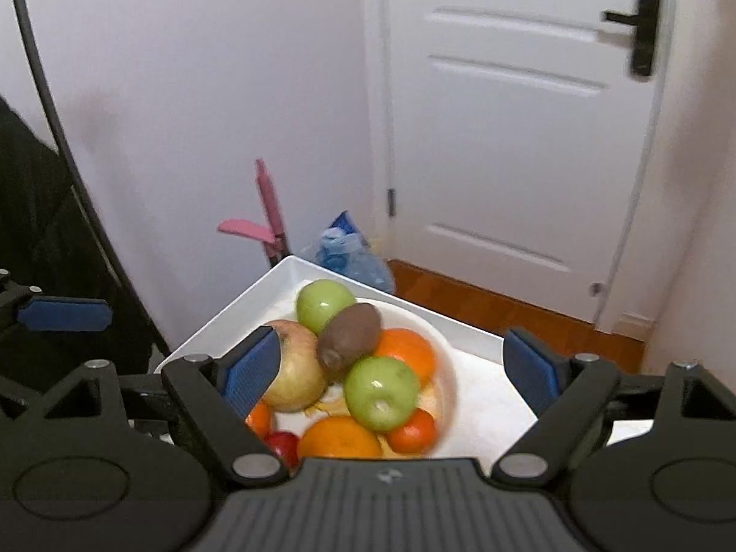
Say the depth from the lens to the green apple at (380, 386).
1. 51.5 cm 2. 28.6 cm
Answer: 2
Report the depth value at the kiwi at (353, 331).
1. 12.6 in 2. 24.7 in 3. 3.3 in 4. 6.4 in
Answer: 1
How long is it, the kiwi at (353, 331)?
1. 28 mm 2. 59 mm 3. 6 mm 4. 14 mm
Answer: 2
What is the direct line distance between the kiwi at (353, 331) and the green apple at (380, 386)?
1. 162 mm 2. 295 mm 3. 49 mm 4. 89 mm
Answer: 3
